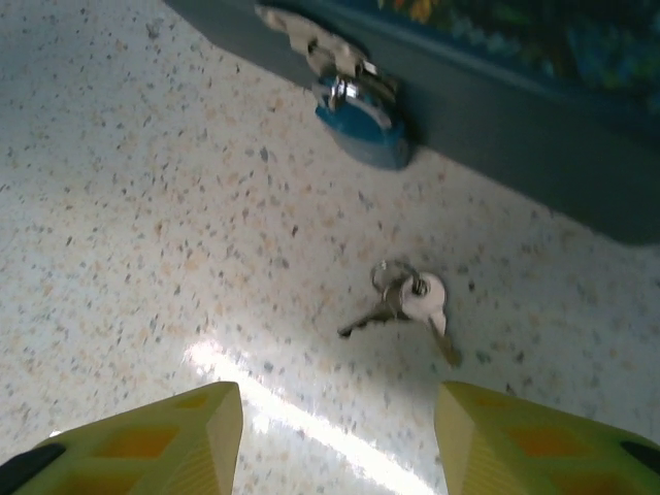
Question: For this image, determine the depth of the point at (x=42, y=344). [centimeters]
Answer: approximately 17.4 cm

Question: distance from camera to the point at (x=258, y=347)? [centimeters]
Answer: approximately 14.2 cm

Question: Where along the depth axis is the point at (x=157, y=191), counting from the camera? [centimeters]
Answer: approximately 15.6 cm

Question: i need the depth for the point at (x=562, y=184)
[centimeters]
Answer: approximately 7.9 cm

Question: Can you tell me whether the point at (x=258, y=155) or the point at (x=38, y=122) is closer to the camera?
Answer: the point at (x=258, y=155)

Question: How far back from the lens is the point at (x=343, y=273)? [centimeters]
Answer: approximately 13.3 cm

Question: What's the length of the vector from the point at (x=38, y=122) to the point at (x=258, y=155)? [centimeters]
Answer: approximately 11.1 cm

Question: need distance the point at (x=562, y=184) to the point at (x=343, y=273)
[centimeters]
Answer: approximately 7.1 cm

